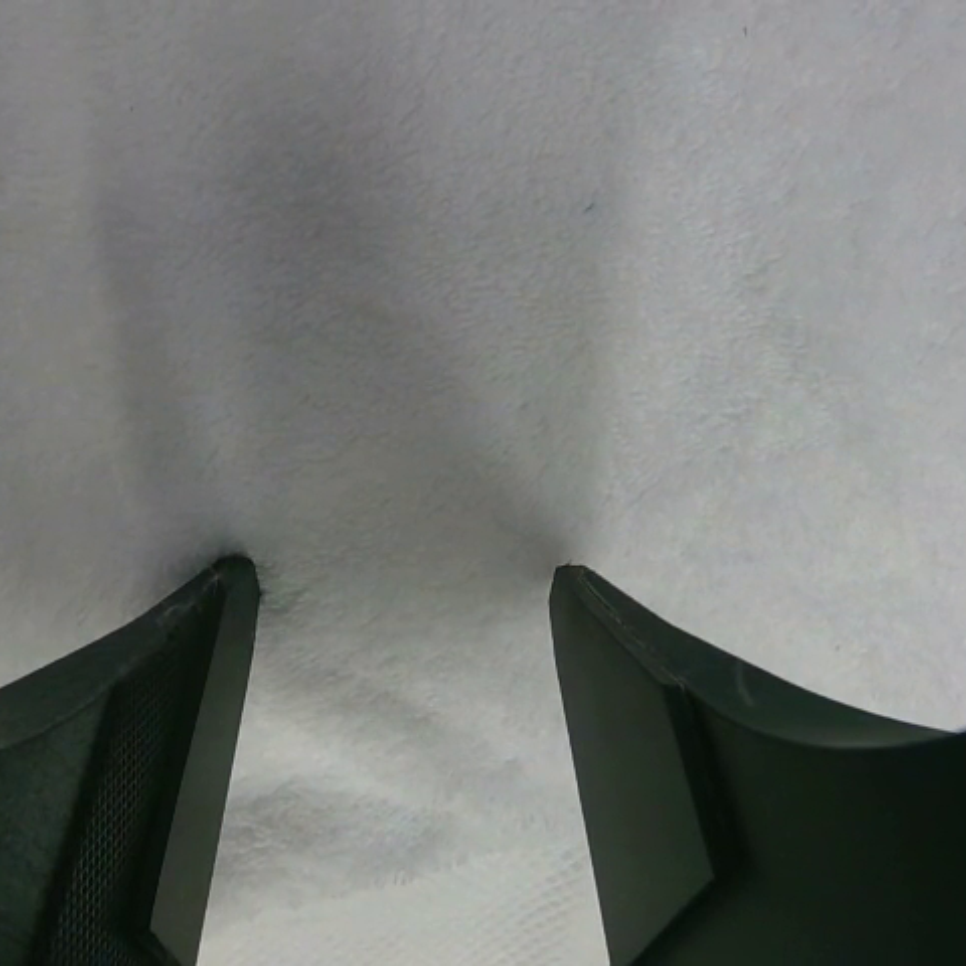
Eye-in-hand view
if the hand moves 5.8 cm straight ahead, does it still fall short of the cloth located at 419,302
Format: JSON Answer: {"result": false}
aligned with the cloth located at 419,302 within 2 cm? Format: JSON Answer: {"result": false}
